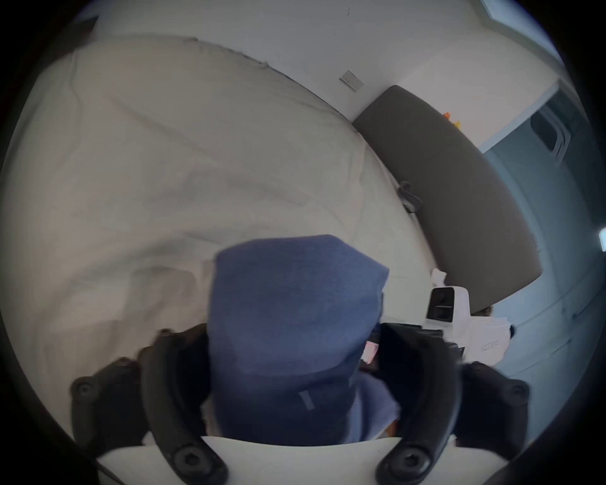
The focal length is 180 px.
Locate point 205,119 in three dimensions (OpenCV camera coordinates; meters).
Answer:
(-0.134, -0.169, 0.183)

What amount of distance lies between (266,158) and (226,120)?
94 mm

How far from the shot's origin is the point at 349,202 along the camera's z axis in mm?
318

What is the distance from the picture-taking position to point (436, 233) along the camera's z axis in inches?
26.87

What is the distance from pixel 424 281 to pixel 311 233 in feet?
1.40

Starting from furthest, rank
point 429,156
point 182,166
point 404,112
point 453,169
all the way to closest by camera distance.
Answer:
point 404,112
point 429,156
point 453,169
point 182,166

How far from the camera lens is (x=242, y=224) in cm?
15.3

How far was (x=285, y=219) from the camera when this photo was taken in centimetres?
18.9

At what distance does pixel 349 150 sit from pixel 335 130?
13.3 cm

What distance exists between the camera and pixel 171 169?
0.414 ft

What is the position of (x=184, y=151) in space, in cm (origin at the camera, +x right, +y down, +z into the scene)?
(-12.3, -9.5, 14.2)

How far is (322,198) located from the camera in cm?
26.1

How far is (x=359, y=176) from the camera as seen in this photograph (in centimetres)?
44.0

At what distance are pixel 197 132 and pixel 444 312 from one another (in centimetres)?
33.5

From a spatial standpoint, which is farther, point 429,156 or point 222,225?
point 429,156

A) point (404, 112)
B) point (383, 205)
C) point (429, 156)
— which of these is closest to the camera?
point (383, 205)

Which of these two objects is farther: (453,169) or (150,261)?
(453,169)

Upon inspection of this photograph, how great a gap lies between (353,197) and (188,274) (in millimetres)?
311

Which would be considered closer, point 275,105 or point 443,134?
point 275,105

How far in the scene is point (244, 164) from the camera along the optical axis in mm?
190

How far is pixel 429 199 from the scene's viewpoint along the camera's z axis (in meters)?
0.72

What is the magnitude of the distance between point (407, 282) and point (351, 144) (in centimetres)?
54.7

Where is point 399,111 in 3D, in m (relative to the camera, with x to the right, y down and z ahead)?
(0.626, -0.855, 0.852)
